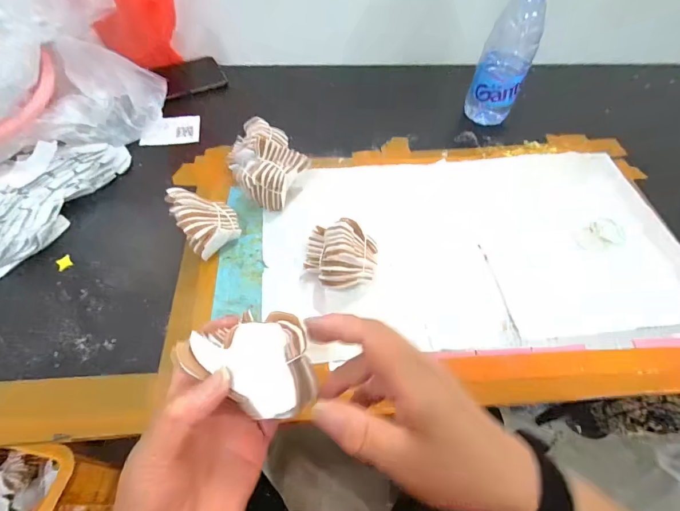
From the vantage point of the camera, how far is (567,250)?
1.513ft

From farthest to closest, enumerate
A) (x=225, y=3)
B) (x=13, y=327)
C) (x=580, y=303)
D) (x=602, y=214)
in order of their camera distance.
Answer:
1. (x=225, y=3)
2. (x=602, y=214)
3. (x=580, y=303)
4. (x=13, y=327)

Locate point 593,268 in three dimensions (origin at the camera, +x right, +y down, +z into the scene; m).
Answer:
(0.307, 0.016, 0.449)

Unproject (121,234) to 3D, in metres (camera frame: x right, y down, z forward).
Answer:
(-0.265, -0.025, 0.451)

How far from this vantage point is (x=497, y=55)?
52.0 cm

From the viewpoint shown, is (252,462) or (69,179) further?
(69,179)

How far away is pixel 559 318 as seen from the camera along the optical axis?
409 millimetres

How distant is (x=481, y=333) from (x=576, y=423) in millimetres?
872

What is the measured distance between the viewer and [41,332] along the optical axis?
14.75 inches

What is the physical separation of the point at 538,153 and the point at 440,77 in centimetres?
19.8

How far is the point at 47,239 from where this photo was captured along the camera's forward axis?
42.0 centimetres

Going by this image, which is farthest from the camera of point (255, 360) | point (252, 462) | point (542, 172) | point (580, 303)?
point (542, 172)

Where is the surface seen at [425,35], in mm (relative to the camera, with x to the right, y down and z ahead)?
(156, -401, 679)

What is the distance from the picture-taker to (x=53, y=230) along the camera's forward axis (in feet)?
1.401

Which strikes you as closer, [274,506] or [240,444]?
[240,444]

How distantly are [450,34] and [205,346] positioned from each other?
694 millimetres

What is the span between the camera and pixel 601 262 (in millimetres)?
451

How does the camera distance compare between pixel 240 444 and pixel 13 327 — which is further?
pixel 13 327

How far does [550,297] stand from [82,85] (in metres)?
0.624

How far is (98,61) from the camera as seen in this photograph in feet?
1.550

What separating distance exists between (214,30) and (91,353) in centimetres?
53.7

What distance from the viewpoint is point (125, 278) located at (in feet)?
1.356

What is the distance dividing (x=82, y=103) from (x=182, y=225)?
0.868 feet
